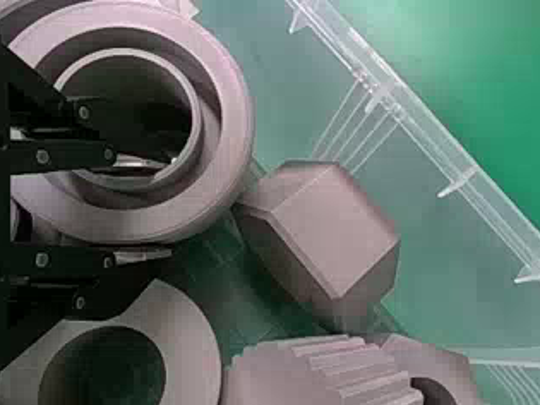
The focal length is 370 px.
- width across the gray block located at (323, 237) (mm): 89
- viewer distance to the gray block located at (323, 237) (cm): 17.2
